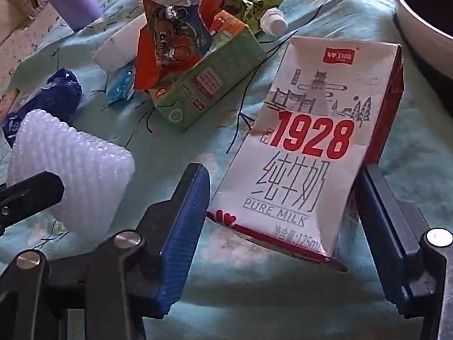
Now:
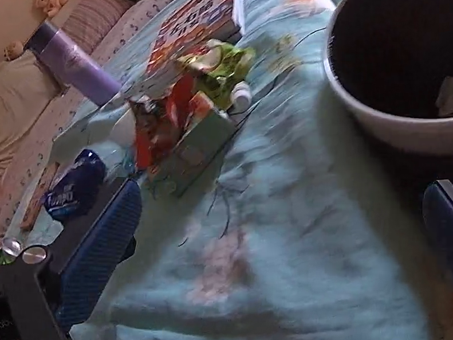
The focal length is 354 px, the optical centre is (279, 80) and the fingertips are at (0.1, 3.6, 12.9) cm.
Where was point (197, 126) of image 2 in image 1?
[225, 45]
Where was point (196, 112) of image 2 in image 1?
[221, 31]
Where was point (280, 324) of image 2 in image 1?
[362, 289]
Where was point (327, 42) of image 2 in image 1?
out of view
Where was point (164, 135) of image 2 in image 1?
[182, 50]
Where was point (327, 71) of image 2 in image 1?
out of view
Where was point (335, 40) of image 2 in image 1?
out of view
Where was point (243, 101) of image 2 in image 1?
[280, 26]
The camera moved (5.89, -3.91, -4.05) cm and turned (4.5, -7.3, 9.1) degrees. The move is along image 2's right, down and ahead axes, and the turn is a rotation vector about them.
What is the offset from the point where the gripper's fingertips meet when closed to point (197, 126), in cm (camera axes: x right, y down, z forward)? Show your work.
Match in image 1: (225, 45)
Lens distortion: small
With the camera's turn undone = (225, 45) rotated by (-4.5, 7.3, -9.1) degrees = (268, 78)
Shift in x = 268 - 197 = 71 px
Pixels from centre = 268 - 279 = -11 px
Depth = (focal length * move right - pixels from centre * move ahead) / shift = (354 * 5.89 - (-11) * (-4.05)) / 71 = (2085.06 - 44.55) / 71 = 2040.51 / 71 = 28.7 cm
Right of the camera: about -6.8 cm
Down from the camera: about 3.9 cm
From the fingertips = (right, down, depth) - fingertips = (-6.8, 3.9, 28.7) - (0.1, 3.6, 12.9) = (-6.9, 0.3, 15.8) cm
Between the fingers? no
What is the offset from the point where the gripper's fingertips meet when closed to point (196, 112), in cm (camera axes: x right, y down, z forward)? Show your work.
Match in image 1: (221, 31)
Lens distortion: small
With the camera's turn undone = (221, 31) rotated by (-4.5, 7.3, -9.1) degrees = (262, 66)
Shift in x = 262 - 196 = 66 px
Pixels from centre = 262 - 279 = -17 px
Depth = (focal length * move right - pixels from centre * move ahead) / shift = (354 * 5.89 - (-17) * (-4.05)) / 66 = (2085.06 - 68.85) / 66 = 2016.21 / 66 = 30.5 cm
Right of the camera: about -7.3 cm
Down from the camera: about 2.9 cm
From the fingertips = (right, down, depth) - fingertips = (-7.3, 2.9, 30.5) - (0.1, 3.6, 12.9) = (-7.4, -0.7, 17.6) cm
Between the fingers? no
